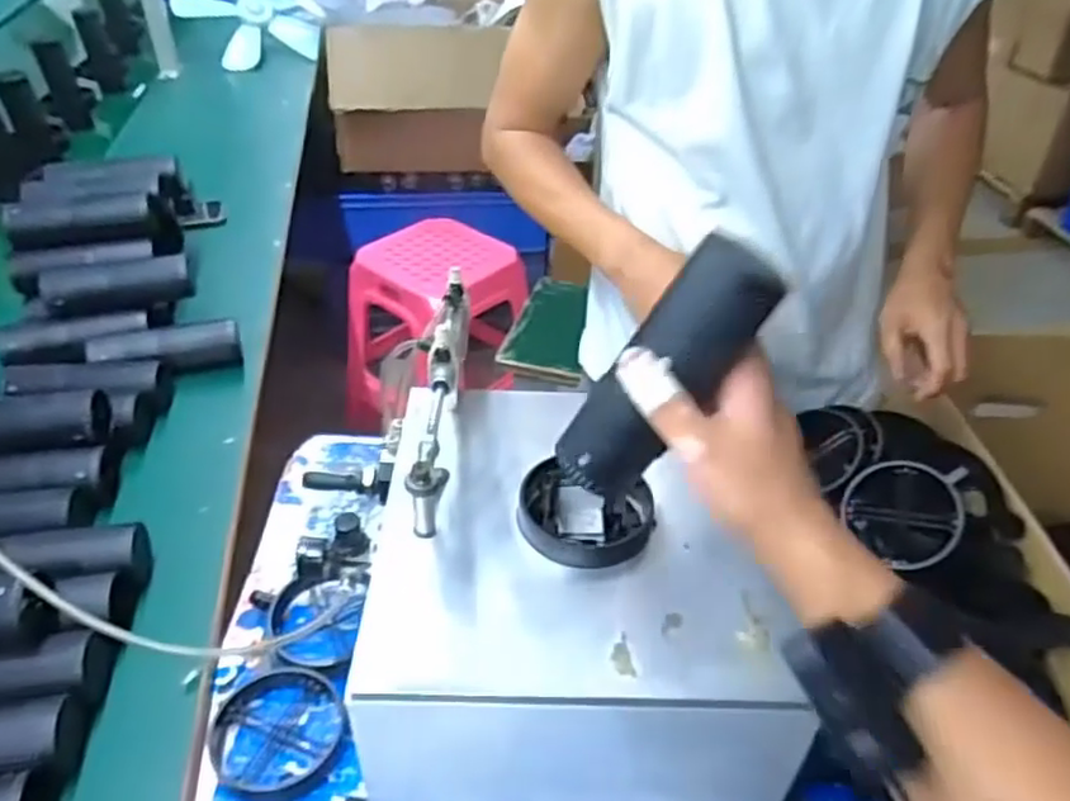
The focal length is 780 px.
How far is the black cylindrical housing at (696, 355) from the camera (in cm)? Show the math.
Endpoints: (758, 254), (580, 484)
Physical size ≈ 16.7 cm
Size in the image = √((758 − 580)² + (484 − 254)²) = 291 px
Distance from the camera = focal length × physical size / size in the image = 780 × 16.7 / 291 = 44.8 cm
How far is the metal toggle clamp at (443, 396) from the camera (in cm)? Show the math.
Endpoints: (460, 274), (414, 532)
Physical size ≈ 21.4 cm
Size in the image = √((460 − 414)² + (532 − 274)²) = 262 px
Distance from the camera = focal length × physical size / size in the image = 780 × 21.4 / 262 = 63.7 cm
